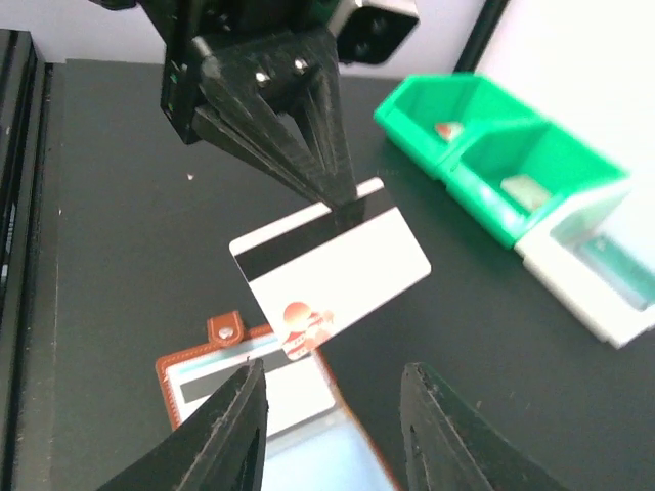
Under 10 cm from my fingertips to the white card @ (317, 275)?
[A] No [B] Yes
[B] Yes
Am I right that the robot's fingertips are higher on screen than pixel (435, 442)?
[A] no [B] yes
[B] yes
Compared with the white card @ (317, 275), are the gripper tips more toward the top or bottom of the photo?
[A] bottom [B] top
[A] bottom
